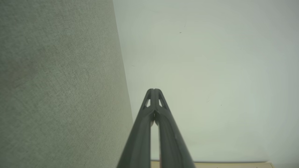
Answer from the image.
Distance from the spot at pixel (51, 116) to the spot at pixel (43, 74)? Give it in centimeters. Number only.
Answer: 5.2
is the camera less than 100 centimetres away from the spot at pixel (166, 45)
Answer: yes
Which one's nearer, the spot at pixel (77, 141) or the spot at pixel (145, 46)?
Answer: spot at pixel (77, 141)
